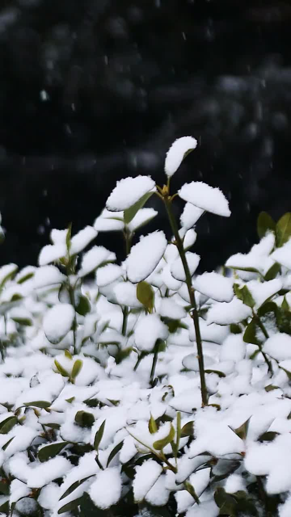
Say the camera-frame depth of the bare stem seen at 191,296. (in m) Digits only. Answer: 0.634
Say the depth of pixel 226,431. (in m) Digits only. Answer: 0.554
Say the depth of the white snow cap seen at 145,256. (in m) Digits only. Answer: 0.598
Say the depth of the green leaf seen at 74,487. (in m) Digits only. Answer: 0.574
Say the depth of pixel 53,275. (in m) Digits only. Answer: 0.730
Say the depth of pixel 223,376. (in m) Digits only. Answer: 0.681
